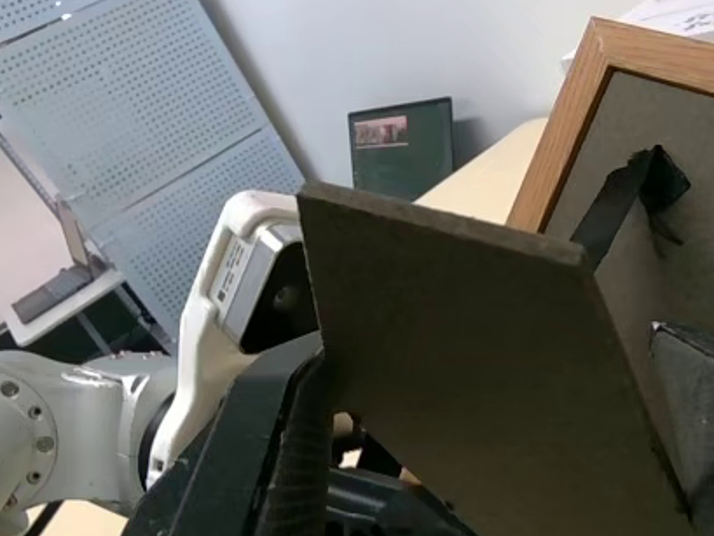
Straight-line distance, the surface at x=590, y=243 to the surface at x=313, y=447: 84 mm.
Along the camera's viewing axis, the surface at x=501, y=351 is 83 mm out.
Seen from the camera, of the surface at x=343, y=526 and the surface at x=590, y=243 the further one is the surface at x=343, y=526.
